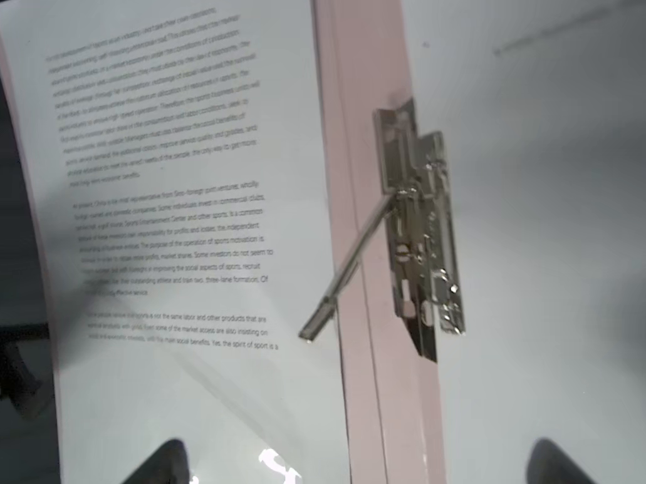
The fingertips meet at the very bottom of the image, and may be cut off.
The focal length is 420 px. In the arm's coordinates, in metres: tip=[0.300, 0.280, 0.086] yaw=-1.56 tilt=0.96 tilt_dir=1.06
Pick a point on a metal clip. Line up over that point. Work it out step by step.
Metal clip: at (420, 229)
Where the gripper would land: (519, 380)
Error right in the image ≈ -0.041 m
Error up in the image ≈ 0.044 m
Image right, in the arm's axes = (cos(yaw), sin(yaw)) = (cos(-1.56), sin(-1.56)) = (0.011, -1.000)
Image up, in the arm's axes = (-sin(yaw), cos(yaw)) = (1.000, 0.011)
Move = error right × image right + error up × image up = -0.041 × (0.011, -1.000) + 0.044 × (1.000, 0.011) = (0.044, 0.041) m
New position = tip + move = (0.300, 0.280) + (0.044, 0.041) = (0.344, 0.321) m
Length of the move = √(0.044² + 0.041²) = 0.060 m
Lined up before the move (within 0.02 m)? 0.060 ≥ 0.02, so no
